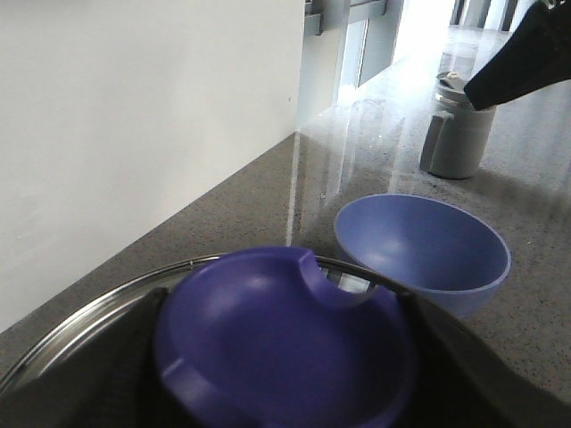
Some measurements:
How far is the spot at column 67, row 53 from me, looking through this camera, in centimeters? 32.9 cm
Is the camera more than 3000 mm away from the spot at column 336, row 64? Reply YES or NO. NO
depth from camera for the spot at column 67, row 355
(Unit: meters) 0.147 m
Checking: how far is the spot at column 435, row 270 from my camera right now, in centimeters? 42.9 cm
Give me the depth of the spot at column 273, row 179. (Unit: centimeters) 60.1 cm
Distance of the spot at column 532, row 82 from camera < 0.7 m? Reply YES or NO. YES
